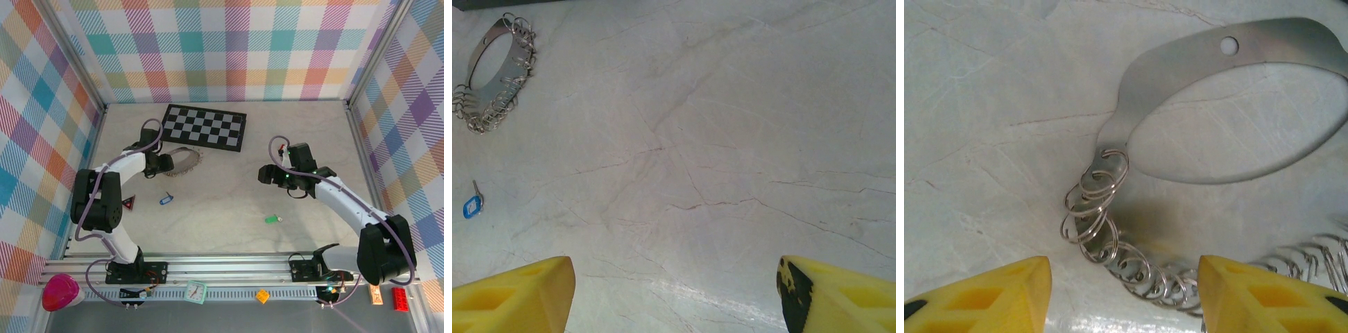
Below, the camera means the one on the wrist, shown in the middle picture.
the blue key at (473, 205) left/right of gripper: left
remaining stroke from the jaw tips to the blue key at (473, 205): 24.1 centimetres
